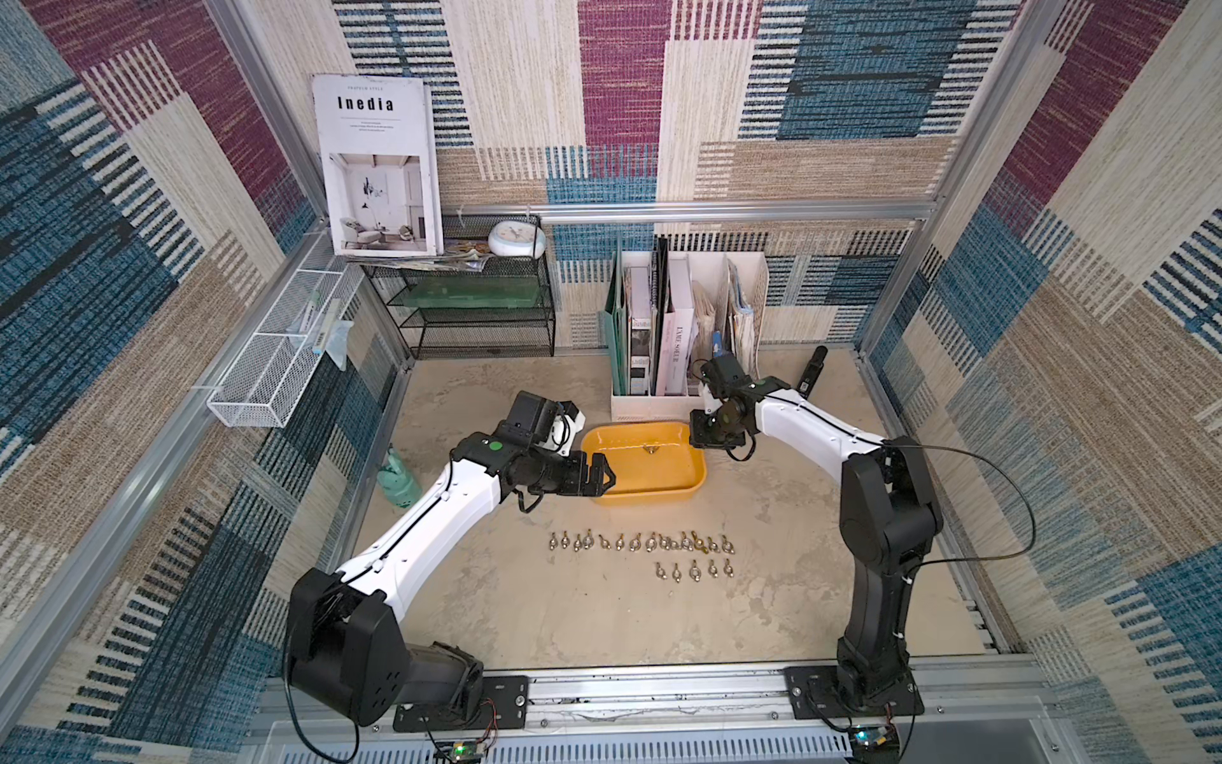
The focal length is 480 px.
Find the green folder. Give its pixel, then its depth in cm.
(616, 314), 86.4 cm
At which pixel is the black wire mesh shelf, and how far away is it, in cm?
(504, 307), 94.7 cm
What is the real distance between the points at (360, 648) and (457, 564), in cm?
50.7
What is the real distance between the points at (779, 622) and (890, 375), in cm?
68.7
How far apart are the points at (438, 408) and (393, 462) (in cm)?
35.1
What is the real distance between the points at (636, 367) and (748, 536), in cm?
40.6
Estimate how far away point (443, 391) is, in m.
1.151
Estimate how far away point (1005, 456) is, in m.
0.831
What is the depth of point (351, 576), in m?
0.434
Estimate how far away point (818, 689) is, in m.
0.750
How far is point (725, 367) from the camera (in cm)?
79.0
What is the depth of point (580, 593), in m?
0.860
